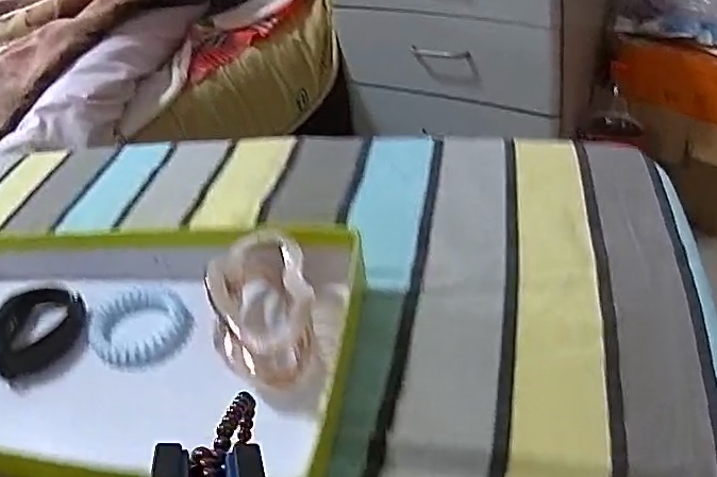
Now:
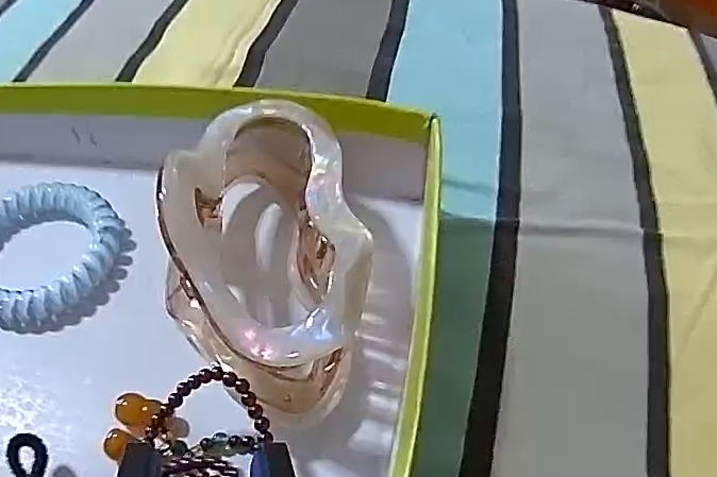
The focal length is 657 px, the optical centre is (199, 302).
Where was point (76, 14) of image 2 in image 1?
[147, 183]
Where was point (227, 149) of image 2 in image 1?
[242, 261]
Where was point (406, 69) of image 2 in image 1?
[360, 205]
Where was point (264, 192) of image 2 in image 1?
[267, 287]
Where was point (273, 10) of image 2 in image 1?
[278, 174]
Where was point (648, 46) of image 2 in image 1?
[536, 161]
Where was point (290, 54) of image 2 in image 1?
[288, 202]
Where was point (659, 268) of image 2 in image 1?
[514, 300]
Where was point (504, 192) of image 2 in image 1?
[415, 271]
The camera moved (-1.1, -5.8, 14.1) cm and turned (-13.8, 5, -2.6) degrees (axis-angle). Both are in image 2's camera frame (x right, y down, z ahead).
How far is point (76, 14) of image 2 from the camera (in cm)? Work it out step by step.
Same point in image 1: (147, 183)
Lens distortion: too large to triangulate
Depth ≈ 30.7 cm
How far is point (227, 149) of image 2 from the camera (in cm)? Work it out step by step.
Same point in image 1: (242, 261)
Lens distortion: small
With the camera's turn undone = (242, 261) rotated by (13.8, -5, 2.6) degrees = (191, 97)
Disparity in y = 97 - 149 = -52 px
Pixels from centre = 97 - 302 = -205 px
Depth = (focal length · move down - pixels from centre · move ahead) / disparity = (657 · (-5.8) - (-205) · 14.1) / (-52) = (-3810.6 - (-2890.5)) / (-52) = -920.1 / (-52) = 17.7 cm
